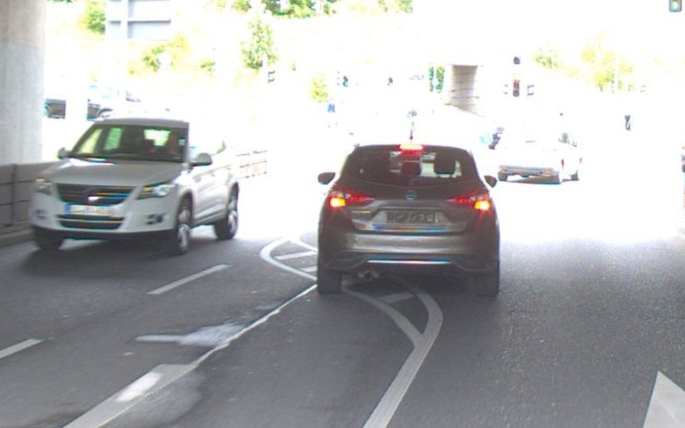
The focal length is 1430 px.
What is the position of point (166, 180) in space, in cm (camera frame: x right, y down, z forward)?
(-213, -40, 1797)

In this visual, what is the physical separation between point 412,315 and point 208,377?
3485mm

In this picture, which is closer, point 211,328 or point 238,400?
point 238,400

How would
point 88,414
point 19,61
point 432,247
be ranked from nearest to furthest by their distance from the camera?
1. point 88,414
2. point 432,247
3. point 19,61

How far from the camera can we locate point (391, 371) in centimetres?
957

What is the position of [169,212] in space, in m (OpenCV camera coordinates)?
(-2.07, -0.03, 17.78)

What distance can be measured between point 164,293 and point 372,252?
7.35 feet

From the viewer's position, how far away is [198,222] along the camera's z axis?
18.4 meters

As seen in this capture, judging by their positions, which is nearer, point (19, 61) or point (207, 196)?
point (207, 196)

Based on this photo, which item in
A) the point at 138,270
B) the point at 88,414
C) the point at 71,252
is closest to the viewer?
the point at 88,414

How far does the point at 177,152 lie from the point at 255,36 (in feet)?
187

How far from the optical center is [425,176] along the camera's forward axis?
13157 mm

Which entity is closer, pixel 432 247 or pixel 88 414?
pixel 88 414

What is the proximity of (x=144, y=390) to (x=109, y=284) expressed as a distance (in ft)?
19.4

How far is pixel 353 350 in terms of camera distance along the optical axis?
34.1 ft

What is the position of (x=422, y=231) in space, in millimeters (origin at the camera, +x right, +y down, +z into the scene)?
(721, 150, 12956)

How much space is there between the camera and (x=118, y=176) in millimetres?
17867

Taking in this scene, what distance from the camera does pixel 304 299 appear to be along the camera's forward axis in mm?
13590

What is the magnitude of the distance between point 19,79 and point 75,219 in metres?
9.01

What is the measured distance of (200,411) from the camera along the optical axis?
8.25 m

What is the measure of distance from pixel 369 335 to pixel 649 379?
2.65 meters

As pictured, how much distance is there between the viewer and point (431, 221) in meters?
13.0

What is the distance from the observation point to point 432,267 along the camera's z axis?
508 inches
